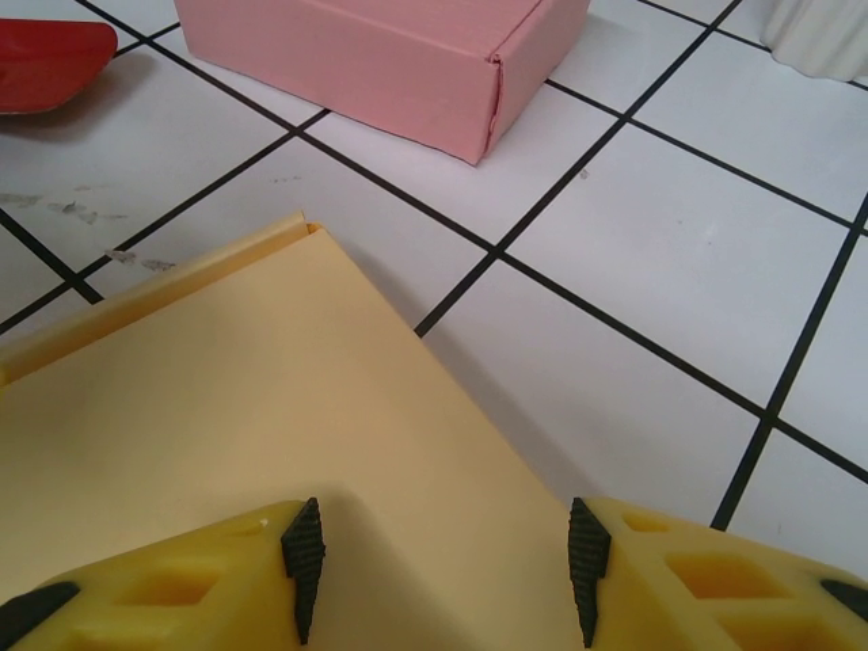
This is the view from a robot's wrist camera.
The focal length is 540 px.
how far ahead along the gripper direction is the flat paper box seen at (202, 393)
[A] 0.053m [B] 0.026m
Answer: B
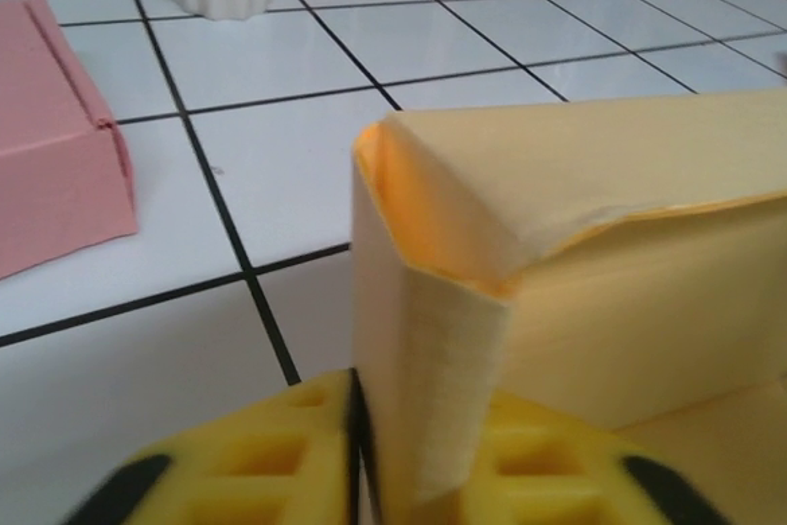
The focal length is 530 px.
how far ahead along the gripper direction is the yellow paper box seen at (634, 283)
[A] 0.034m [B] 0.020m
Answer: A
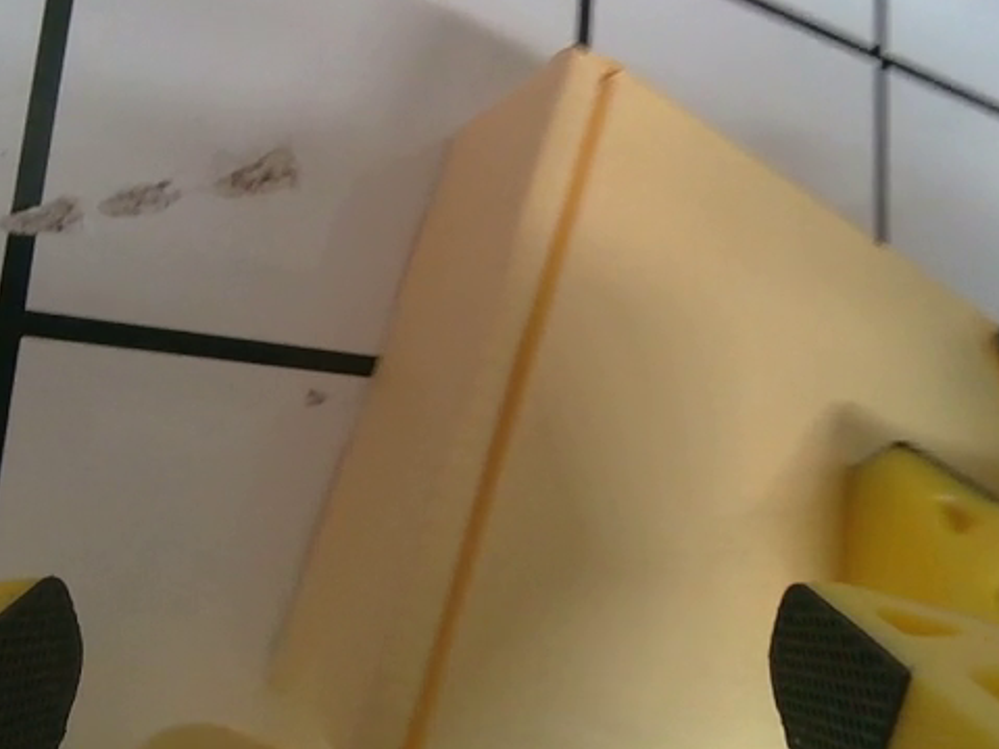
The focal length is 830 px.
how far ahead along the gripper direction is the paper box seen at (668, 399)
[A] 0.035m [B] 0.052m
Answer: A
